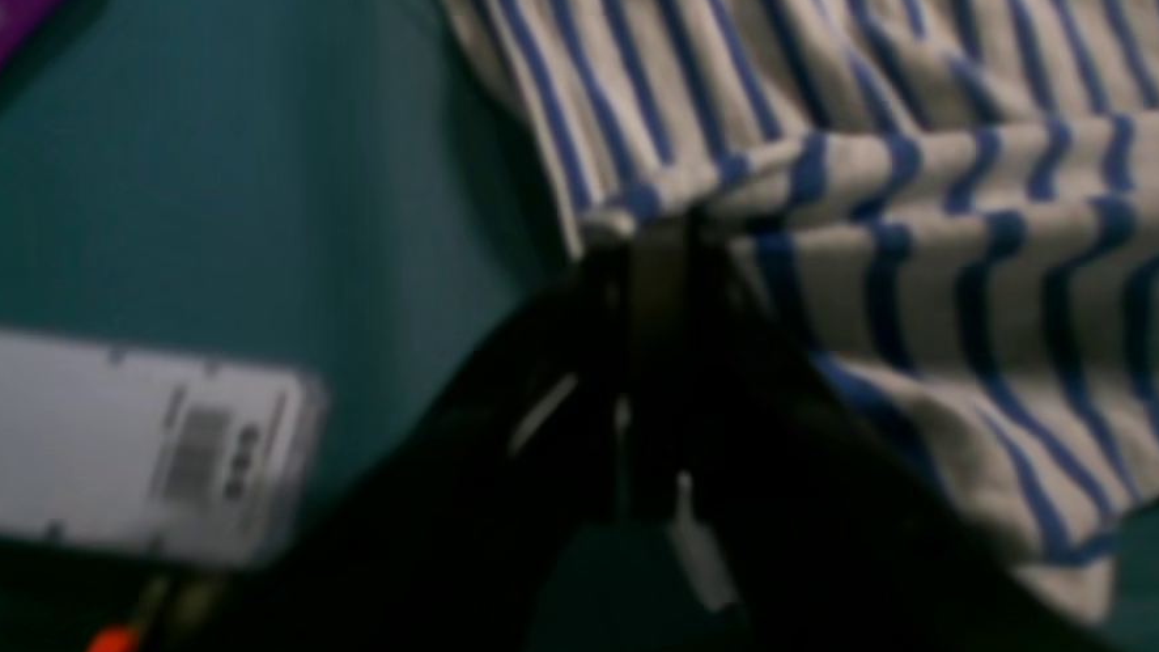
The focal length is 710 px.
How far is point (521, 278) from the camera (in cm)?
20.7
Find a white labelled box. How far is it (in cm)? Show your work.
Location: (60, 439)
Edge pixels: (55, 546), (84, 341)
Size in the image = √((84 - 55)² + (546 - 341)²) = 207 px
True size ≈ 5.0 cm
Distance = focal length × true size / size in the image = 710 × 5.0 / 207 = 17.1 cm
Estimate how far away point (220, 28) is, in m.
0.223
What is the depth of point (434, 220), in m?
0.211
